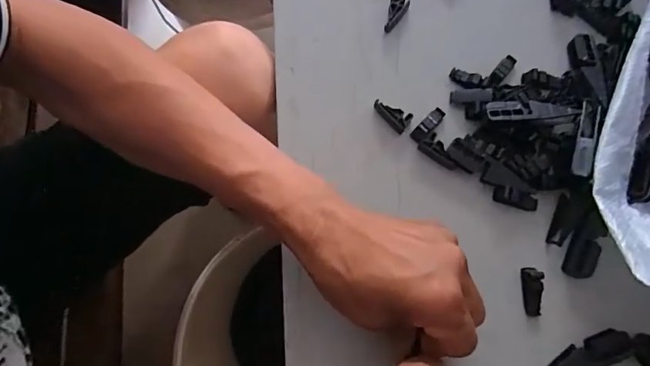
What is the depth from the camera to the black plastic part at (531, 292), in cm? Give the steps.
Edges: (532, 267), (532, 317)
Physical span across the view ≈ 3.3 cm
Span in pixels = 317 - 267 = 50 px
Focal length ≈ 430 px
Depth = focal length × physical span / span in pixels = 430 × 3.3 / 50 = 28.4 cm
